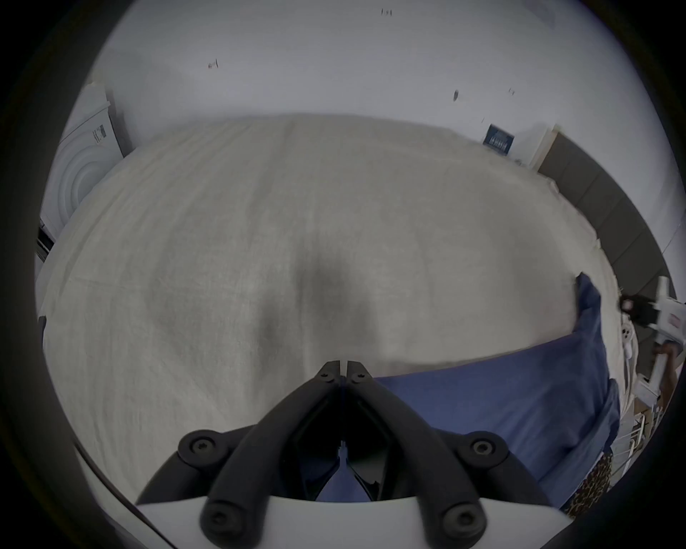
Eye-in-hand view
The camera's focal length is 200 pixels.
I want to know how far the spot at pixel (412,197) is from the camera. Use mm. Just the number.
280
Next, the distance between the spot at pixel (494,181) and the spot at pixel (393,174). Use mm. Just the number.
315
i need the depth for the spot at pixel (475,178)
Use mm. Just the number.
368
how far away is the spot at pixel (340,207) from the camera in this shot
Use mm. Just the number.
244
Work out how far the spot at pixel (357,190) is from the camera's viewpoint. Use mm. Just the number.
271
